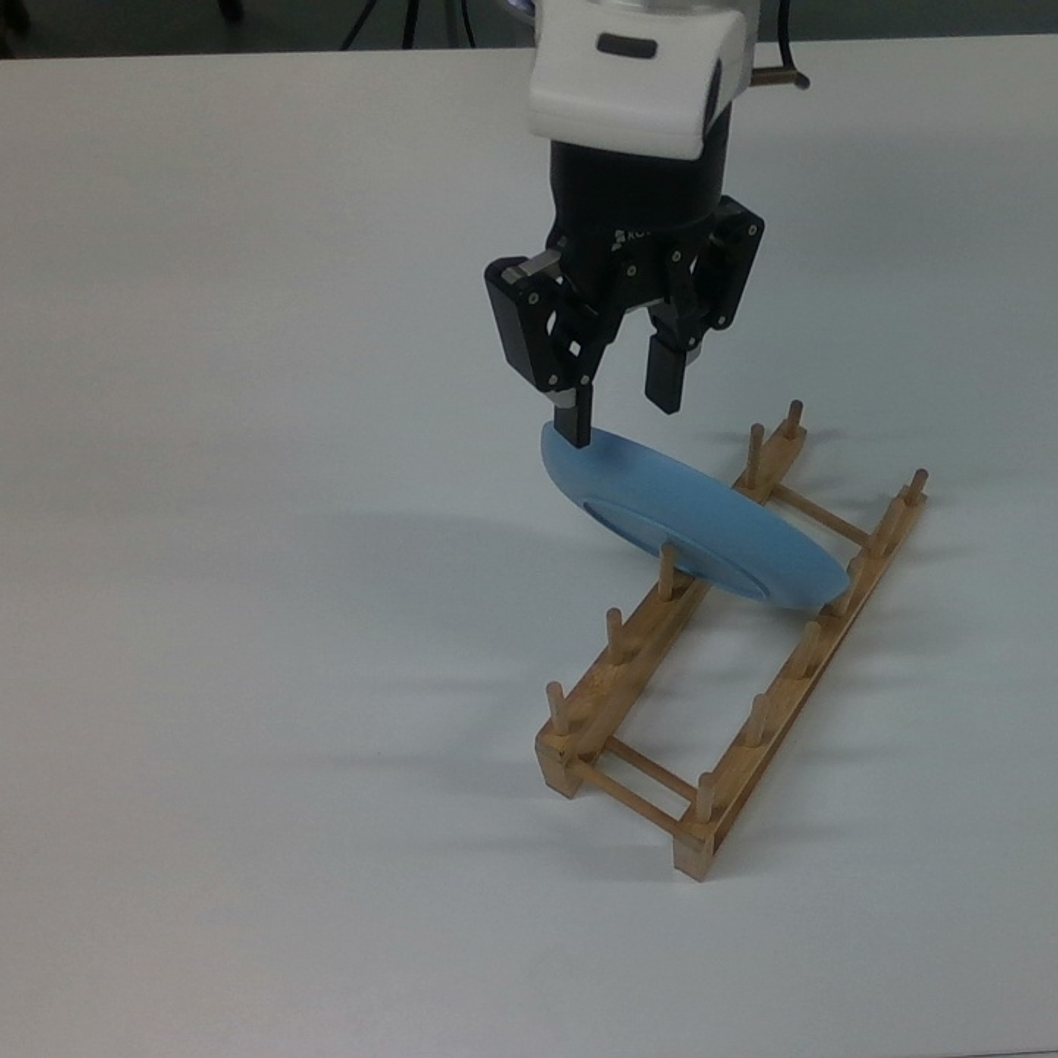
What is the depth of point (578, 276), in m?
0.56
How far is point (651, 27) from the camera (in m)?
0.47
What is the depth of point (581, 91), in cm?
45.5
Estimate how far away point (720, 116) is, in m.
0.53
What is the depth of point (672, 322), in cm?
62.2
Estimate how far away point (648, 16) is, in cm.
47.4
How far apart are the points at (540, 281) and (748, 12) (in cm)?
14.1
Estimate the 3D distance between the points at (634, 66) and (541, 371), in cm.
15.8
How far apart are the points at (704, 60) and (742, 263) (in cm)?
16.5
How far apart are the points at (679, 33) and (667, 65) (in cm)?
1.8
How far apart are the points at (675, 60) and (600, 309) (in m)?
0.14
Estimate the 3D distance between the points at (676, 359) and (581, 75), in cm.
19.9
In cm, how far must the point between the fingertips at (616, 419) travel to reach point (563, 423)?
4.1
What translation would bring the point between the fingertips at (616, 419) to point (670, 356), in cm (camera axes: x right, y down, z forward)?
2.7, -3.0, -1.2
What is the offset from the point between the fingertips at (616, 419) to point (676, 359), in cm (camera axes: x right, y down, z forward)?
3.0, -2.8, -1.4
